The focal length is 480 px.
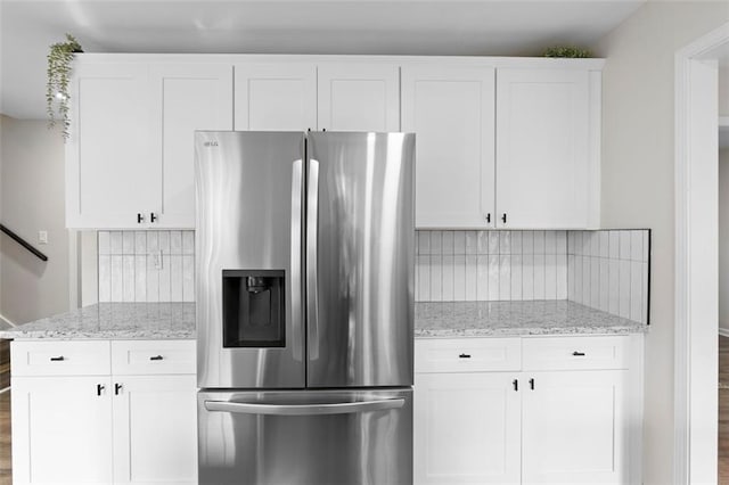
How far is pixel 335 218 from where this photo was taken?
1903 millimetres

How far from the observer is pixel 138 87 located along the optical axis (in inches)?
95.7

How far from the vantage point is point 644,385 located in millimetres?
2207

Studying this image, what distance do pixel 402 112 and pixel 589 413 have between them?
1689 mm

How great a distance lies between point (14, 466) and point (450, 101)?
2622 mm

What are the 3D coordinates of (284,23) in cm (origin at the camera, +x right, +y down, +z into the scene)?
(-39, -106, 235)

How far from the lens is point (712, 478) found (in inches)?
75.3

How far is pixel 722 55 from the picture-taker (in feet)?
6.06

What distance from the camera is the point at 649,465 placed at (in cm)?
216

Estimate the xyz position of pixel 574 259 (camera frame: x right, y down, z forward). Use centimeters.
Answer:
(122, 10, 282)

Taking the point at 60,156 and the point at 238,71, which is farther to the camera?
the point at 60,156

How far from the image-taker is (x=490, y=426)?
2178mm

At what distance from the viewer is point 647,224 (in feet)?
7.05

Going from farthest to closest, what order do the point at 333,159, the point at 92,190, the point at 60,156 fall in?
the point at 60,156 > the point at 92,190 > the point at 333,159

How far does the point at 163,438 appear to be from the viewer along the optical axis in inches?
83.4

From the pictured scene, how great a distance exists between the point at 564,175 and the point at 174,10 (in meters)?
2.07

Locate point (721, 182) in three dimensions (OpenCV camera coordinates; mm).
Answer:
(4070, -682, 5523)

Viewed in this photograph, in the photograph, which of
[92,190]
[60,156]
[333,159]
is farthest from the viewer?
[60,156]

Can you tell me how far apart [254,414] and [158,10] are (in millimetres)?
1849

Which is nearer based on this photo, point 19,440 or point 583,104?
point 19,440

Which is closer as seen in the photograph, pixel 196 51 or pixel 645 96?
pixel 645 96

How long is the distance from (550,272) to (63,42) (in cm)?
299

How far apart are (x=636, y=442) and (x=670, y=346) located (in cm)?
52
